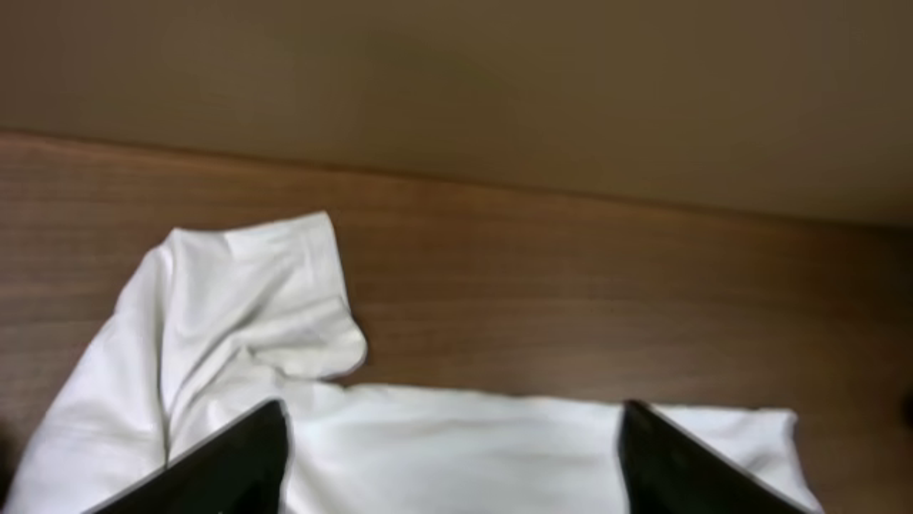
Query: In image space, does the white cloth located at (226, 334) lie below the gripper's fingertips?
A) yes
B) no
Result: B
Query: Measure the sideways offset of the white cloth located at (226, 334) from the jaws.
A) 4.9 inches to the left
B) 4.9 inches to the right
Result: A
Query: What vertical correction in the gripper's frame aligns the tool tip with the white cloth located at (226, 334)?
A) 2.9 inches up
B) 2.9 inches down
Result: B
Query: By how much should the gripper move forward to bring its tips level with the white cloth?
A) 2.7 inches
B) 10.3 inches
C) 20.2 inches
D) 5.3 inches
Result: D
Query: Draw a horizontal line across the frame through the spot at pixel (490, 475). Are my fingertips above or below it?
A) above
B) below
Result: A
